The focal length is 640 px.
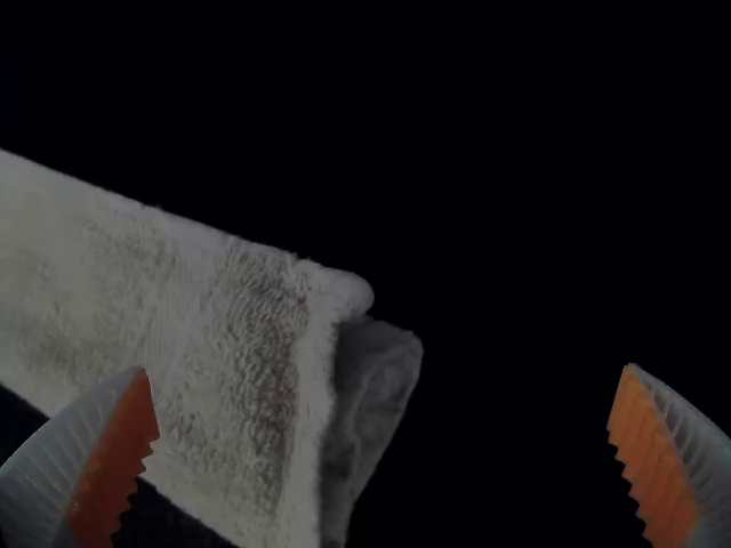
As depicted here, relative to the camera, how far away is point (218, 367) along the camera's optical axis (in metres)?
0.178

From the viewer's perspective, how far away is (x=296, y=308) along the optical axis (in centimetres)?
17.0

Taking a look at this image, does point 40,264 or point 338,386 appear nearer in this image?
point 338,386

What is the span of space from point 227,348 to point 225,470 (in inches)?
1.44

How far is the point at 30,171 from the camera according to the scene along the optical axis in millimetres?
234

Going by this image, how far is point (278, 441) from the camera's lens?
0.555 feet

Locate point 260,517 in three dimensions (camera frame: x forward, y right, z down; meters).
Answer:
(0.170, -0.033, 0.067)

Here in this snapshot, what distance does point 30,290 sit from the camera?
223 millimetres

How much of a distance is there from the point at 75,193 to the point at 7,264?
0.052 m

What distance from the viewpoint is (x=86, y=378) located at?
20.3 cm

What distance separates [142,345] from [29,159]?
0.142 m

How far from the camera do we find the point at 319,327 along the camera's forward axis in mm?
163

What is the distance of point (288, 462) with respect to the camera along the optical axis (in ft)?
0.549

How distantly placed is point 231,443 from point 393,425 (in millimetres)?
48

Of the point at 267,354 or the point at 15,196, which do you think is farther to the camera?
the point at 15,196

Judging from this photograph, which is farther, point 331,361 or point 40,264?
point 40,264

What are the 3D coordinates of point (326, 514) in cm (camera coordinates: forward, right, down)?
(16.4, -1.3, 6.3)
